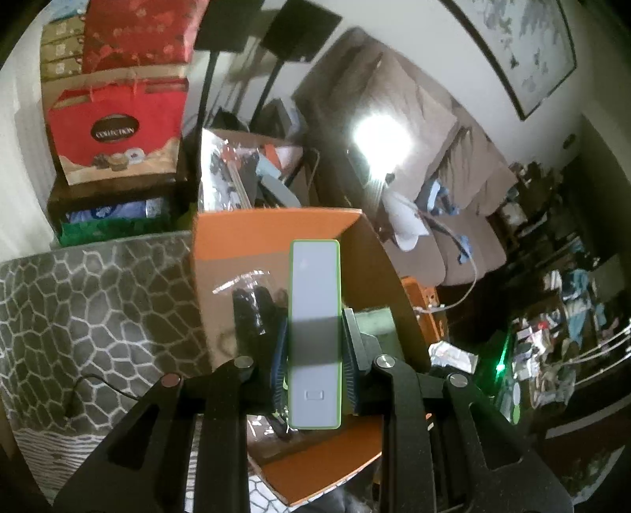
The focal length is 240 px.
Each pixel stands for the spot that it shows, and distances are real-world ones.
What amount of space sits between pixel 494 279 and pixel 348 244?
97.10 inches

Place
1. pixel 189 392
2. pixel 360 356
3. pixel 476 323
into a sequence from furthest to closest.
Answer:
pixel 476 323 > pixel 360 356 > pixel 189 392

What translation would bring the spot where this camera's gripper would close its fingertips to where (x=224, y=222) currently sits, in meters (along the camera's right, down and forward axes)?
(-0.096, -0.069, 0.120)

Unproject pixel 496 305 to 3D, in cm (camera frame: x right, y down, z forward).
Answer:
(179.8, 49.6, 186.6)

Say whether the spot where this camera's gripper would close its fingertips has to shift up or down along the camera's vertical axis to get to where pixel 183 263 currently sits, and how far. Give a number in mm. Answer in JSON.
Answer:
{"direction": "up", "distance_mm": 24}

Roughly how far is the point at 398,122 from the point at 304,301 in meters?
0.900

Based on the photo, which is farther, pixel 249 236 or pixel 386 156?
pixel 386 156

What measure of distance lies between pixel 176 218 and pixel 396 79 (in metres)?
0.887

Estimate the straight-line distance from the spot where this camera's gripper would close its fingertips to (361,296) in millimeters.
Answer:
257

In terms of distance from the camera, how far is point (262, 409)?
64mm

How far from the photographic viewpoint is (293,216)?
11.60 inches

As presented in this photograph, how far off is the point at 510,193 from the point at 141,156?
2.990 metres

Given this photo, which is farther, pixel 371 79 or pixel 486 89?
pixel 486 89

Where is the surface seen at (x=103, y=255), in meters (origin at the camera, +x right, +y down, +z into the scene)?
(-0.269, 0.002, 0.226)

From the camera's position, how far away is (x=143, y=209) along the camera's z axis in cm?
58.6

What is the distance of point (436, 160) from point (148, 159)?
1.264m

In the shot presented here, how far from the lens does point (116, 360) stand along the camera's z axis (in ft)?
0.615

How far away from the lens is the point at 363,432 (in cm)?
24.2

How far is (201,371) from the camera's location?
235 mm

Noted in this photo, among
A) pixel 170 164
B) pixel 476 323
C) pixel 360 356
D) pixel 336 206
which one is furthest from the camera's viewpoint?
pixel 476 323

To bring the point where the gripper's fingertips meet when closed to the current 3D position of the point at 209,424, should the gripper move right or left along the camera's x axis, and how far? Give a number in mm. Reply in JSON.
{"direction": "left", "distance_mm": 27}

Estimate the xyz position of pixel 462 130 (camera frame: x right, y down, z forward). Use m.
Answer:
(0.798, -0.668, 1.005)

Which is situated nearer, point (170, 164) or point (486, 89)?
point (170, 164)

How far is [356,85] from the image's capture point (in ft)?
2.387

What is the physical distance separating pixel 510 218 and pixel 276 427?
2739 mm

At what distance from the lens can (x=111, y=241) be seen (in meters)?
0.239

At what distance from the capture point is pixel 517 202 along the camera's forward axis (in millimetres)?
2003
